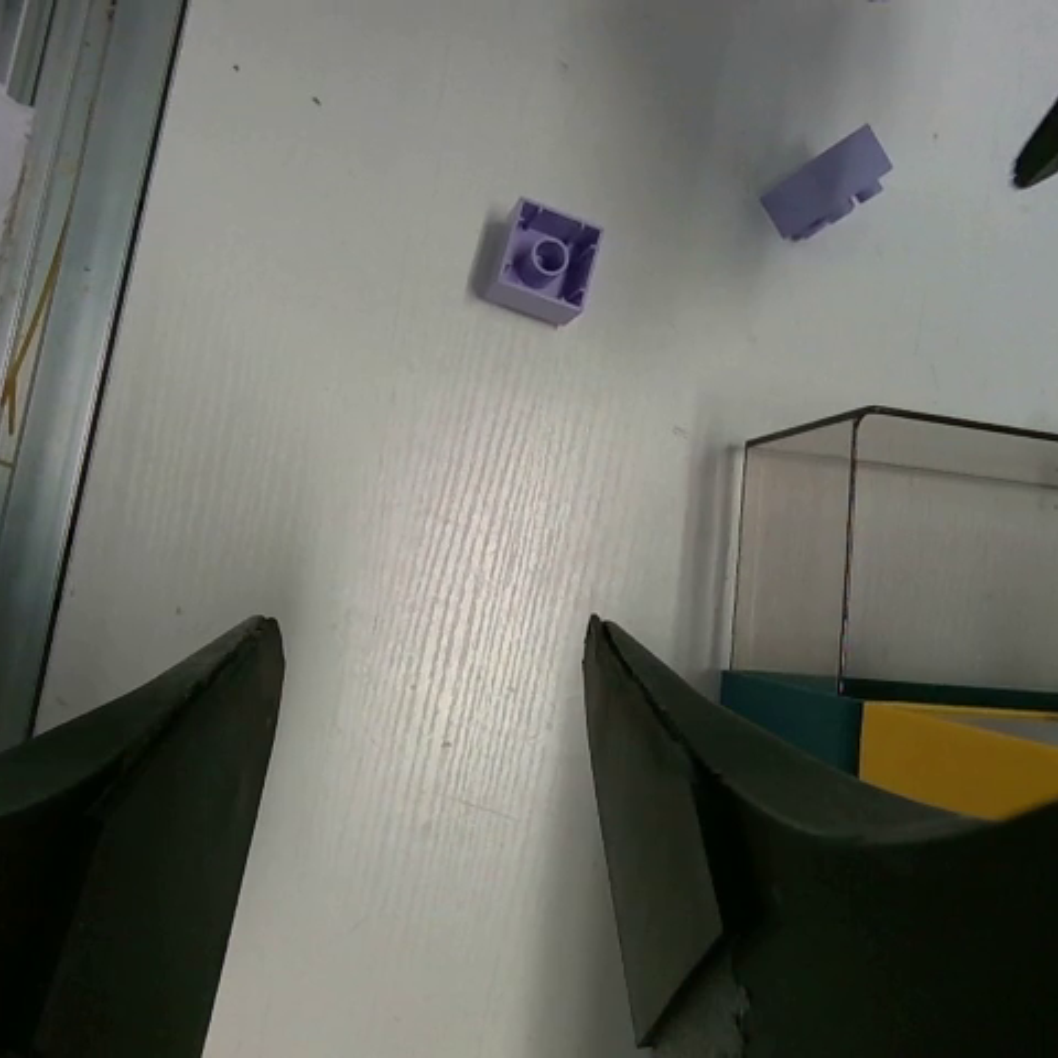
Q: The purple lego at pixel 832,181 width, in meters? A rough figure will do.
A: 0.02 m
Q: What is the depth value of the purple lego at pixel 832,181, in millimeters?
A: 317 mm
